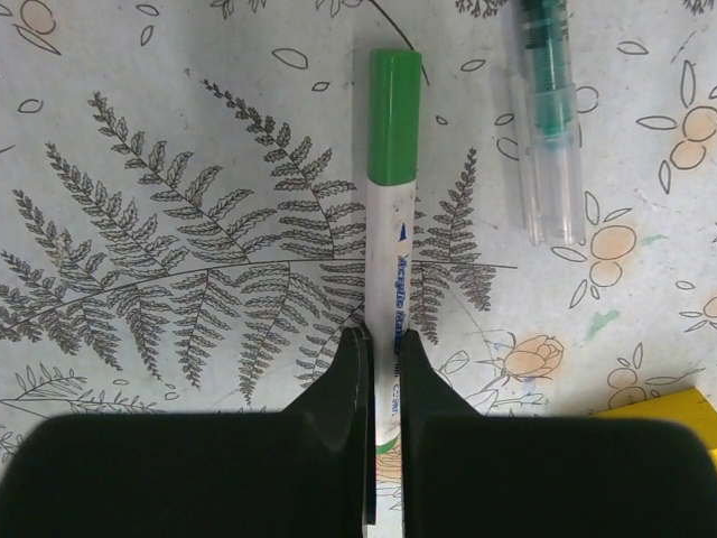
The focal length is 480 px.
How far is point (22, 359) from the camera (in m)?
0.15
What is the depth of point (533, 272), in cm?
14.1
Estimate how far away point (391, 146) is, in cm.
11.5
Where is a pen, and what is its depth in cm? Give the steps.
Pixel: (541, 83)
Opposite edges: (515, 124), (578, 118)
Size in pixels = √((578 − 515)² + (124 − 118)²) = 63 px
Physical size ≈ 1.5 cm
Distance from the camera = focal length × physical size / size in pixels = 480 × 1.5 / 63 = 11.4 cm
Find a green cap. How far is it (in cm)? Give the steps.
Pixel: (393, 64)
Opposite edges: (390, 185), (396, 51)
Size in pixels = √((396 − 390)² + (185 − 51)²) = 134 px
Physical size ≈ 3.0 cm
Distance from the camera = focal length × physical size / size in pixels = 480 × 3.0 / 134 = 10.7 cm
